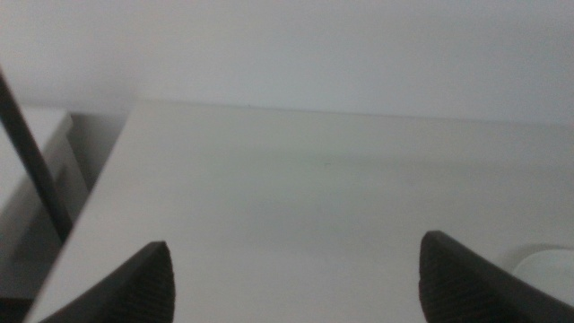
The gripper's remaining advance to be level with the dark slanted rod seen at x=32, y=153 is 0.273 m.
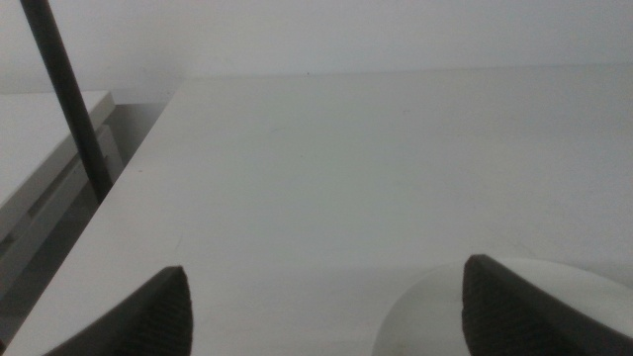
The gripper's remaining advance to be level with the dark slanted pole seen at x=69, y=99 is 0.294 m.
